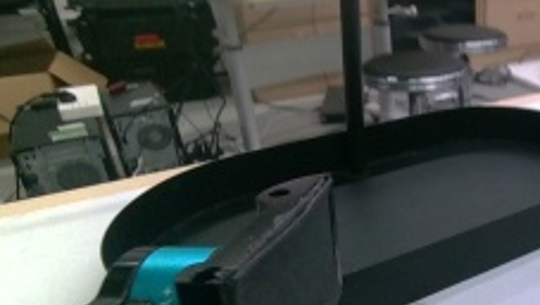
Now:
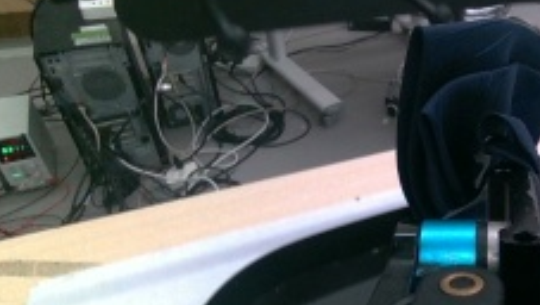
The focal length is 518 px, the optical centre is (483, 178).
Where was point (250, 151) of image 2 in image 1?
hidden
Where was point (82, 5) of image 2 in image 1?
[61, 108]
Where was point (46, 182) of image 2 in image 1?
hidden
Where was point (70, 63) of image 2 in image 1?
[46, 158]
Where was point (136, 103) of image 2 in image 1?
hidden
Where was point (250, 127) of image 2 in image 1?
hidden
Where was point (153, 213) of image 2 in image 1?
[107, 184]
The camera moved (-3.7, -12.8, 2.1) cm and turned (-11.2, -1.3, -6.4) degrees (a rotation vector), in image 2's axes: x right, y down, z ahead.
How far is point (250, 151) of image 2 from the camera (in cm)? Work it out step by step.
Match in image 1: hidden, so can't triangulate
Depth by eye ≈ 146.2 cm
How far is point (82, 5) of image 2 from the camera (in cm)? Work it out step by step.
Match in image 1: (61, 108)
Lens distortion: too large to triangulate
Depth by eye ≈ 120.8 cm
